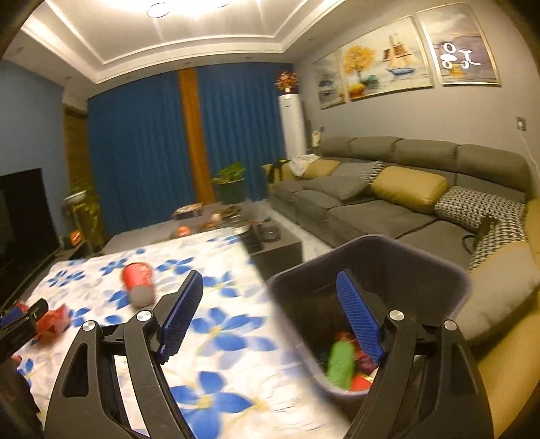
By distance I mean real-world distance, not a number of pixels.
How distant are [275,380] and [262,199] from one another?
338.6 cm

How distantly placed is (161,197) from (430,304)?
337.3cm

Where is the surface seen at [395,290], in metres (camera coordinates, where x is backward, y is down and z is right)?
(-0.307, 0.124, 0.227)

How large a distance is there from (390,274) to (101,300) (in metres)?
0.60

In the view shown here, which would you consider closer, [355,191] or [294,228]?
[355,191]

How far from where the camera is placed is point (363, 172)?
1725mm

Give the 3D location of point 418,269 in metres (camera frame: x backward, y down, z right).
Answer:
(-0.255, 0.076, 0.232)

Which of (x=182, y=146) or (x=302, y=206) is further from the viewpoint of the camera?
(x=182, y=146)

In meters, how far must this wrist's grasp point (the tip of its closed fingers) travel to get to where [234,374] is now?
0.17

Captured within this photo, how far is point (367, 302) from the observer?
0.08m

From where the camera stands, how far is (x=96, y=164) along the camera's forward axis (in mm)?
2404

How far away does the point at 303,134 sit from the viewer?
121.35 inches

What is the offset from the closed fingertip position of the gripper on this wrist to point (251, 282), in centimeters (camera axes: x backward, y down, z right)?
(-24.8, 7.7, -3.1)

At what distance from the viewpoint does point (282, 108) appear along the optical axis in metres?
2.99

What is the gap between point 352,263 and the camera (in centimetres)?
35.3

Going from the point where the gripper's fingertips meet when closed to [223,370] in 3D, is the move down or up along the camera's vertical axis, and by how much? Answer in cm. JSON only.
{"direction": "down", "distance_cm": 14.6}

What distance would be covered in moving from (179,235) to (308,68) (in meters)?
3.15

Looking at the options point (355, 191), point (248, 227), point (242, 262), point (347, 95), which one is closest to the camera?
point (242, 262)

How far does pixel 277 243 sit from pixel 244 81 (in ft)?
9.94

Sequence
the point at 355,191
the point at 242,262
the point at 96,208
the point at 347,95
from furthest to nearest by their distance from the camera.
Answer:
the point at 347,95 > the point at 96,208 > the point at 355,191 > the point at 242,262

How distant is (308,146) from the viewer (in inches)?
128.49

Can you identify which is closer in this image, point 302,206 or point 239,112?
point 302,206

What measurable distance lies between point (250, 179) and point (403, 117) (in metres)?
2.46

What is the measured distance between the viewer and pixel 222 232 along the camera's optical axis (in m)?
0.63

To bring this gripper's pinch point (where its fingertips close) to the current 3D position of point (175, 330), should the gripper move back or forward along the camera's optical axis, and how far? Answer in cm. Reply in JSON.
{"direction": "back", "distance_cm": 5.6}

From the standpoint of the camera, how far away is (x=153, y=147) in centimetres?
270.9

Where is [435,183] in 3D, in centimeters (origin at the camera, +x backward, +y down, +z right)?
(-108.3, -26.2, 115.5)
